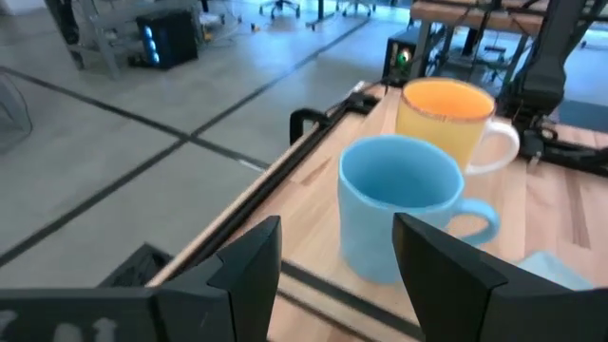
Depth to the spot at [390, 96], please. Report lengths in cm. That's 53 cm.
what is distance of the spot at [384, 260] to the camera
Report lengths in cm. The spot at [384, 260] sits about 23 cm away.
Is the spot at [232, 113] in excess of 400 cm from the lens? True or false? False
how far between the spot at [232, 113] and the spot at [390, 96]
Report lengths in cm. Roughly 209 cm.
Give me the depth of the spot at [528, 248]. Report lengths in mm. About 463 mm from the camera.
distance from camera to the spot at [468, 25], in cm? 168 cm, roughly.
